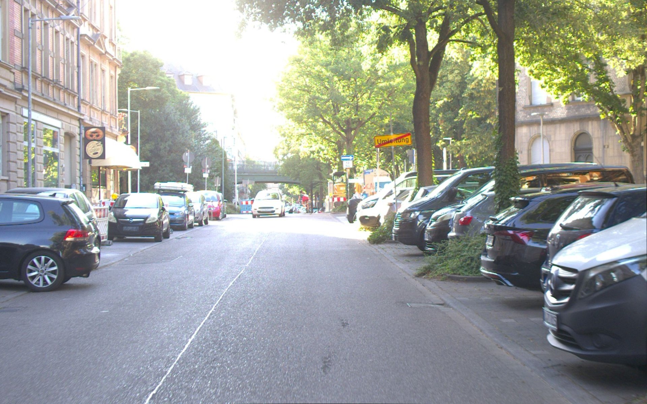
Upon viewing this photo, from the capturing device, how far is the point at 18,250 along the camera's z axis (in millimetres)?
17423

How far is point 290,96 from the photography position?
70.5m

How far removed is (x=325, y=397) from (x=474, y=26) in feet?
78.2

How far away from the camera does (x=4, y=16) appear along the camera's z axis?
116 ft

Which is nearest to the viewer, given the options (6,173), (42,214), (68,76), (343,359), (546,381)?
(546,381)

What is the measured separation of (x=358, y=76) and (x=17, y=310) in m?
53.6

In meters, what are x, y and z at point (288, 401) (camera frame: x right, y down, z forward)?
(-0.24, 1.46, 8.33)

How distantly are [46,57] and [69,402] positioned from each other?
34.8 meters

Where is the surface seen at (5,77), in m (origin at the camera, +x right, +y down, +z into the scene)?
(-9.80, -3.71, 35.78)

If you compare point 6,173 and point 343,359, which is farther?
point 6,173

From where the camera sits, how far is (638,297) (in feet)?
26.7

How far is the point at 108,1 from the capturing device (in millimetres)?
54463

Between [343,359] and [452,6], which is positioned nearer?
[343,359]

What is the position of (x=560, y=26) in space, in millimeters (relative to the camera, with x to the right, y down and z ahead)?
(5954, -4249, 28789)

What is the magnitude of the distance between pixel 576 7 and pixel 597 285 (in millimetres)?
20608

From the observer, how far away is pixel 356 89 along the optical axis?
77401 millimetres

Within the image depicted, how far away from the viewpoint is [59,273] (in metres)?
17.5

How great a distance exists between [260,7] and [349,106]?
133ft

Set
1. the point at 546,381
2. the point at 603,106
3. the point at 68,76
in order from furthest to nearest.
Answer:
the point at 603,106
the point at 68,76
the point at 546,381

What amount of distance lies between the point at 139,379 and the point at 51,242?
8.78 metres

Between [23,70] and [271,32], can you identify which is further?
[23,70]

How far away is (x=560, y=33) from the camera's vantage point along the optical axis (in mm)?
27534

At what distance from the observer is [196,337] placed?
11573mm
